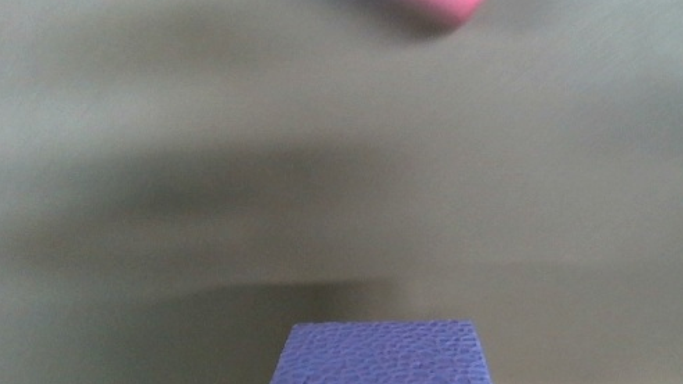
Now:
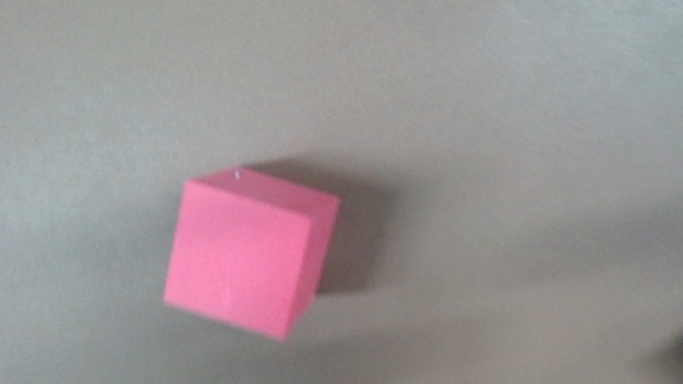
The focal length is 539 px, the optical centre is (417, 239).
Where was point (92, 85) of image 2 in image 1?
out of view
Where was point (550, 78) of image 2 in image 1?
out of view
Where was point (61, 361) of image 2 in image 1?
[104, 54]
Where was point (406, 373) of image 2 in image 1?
[558, 141]
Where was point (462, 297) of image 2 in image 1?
[655, 49]
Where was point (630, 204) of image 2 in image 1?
out of view
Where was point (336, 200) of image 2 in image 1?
out of view
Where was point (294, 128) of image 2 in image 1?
out of view
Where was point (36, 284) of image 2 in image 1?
out of view
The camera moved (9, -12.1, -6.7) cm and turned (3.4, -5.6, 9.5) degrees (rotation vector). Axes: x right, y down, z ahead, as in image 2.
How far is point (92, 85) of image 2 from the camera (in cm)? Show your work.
Match in image 1: out of view, so can't triangulate
Depth: about 28.4 cm
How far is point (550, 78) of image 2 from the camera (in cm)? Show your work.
Match in image 1: out of view, so can't triangulate
Depth: about 26.9 cm
